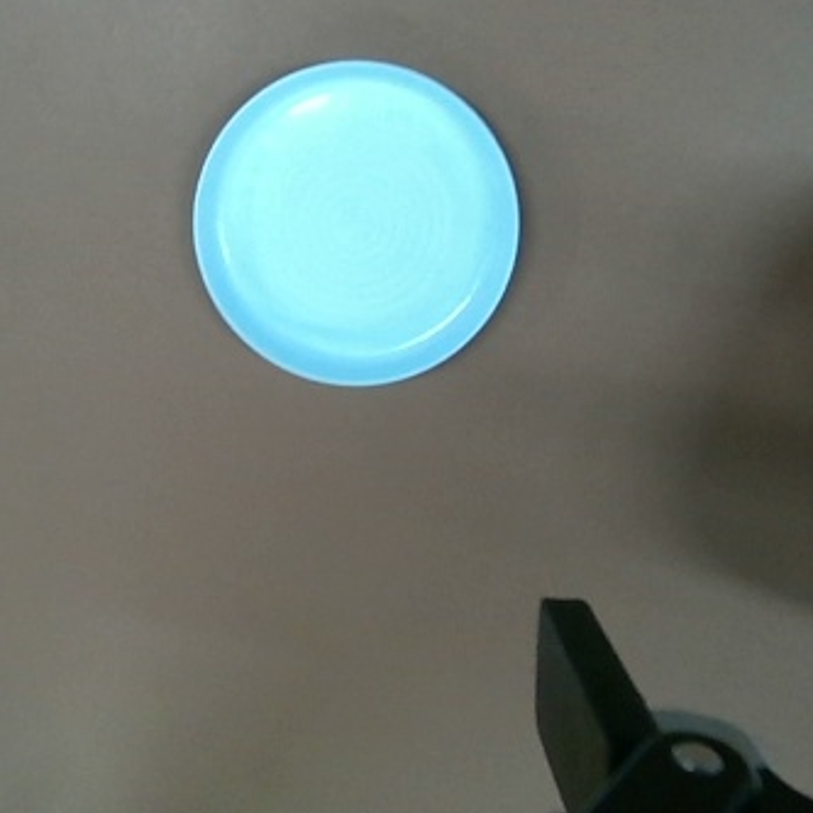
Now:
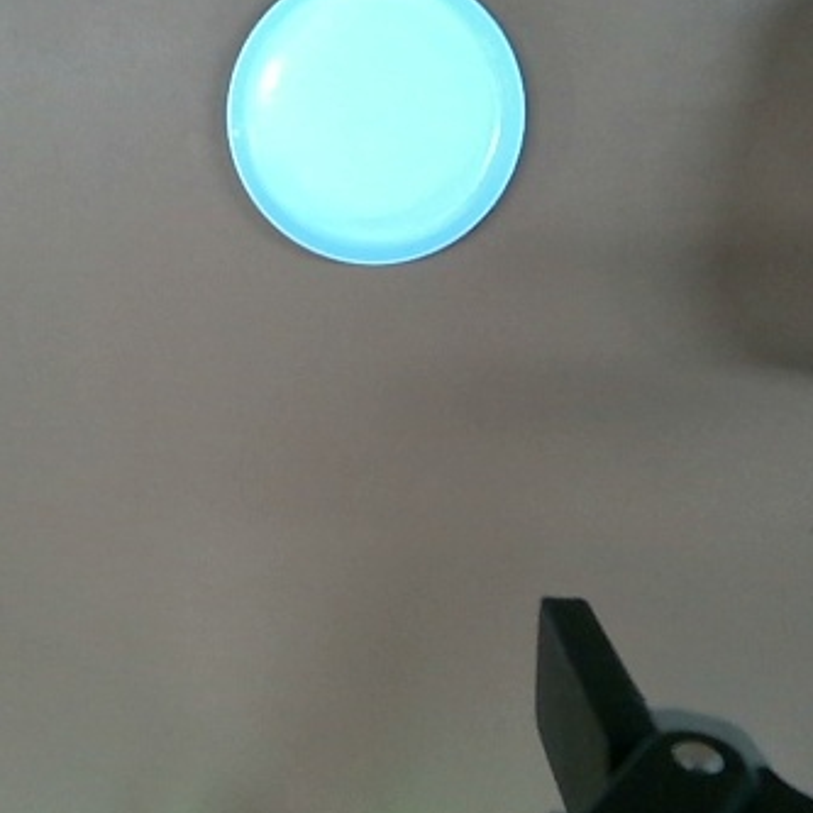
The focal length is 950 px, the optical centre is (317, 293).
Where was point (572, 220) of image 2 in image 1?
[546, 376]
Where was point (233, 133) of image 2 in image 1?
[200, 209]
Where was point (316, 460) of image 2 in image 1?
[226, 560]
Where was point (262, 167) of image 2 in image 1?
[225, 251]
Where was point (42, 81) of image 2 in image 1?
[15, 112]
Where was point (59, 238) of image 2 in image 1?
[4, 276]
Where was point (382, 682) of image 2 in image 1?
[251, 794]
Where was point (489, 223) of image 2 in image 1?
[456, 359]
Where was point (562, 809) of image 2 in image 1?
on the gripper
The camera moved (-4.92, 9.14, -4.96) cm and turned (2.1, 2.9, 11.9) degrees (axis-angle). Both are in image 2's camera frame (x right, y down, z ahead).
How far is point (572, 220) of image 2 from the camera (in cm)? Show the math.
Same point in image 1: (546, 376)
Lens distortion: small
Without the rotation = (546, 376) rotated by (-2.1, -2.9, -11.9) degrees = (512, 366)
Shift in y = 366 - 220 = 146 px
Pixels from centre = 366 - 293 = 73 px
Depth = (focal length * move down - pixels from centre * move ahead) / shift = (950 * 9.14 - 73 * (-4.96)) / 146 = (8683 - (-362.08)) / 146 = 9045.08 / 146 = 62.0 cm
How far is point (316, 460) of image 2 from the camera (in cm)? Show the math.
Same point in image 1: (226, 560)
Lens distortion: small
Without the rotation = (226, 560) rotated by (-2.1, -2.9, -11.9) degrees = (238, 617)
Shift in y = 617 - 460 = 157 px
Pixels from centre = 617 - 293 = 324 px
Depth = (focal length * move down - pixels from centre * move ahead) / shift = (950 * 9.14 - 324 * (-4.96)) / 157 = (8683 - (-1607.04)) / 157 = 10290.04 / 157 = 65.5 cm
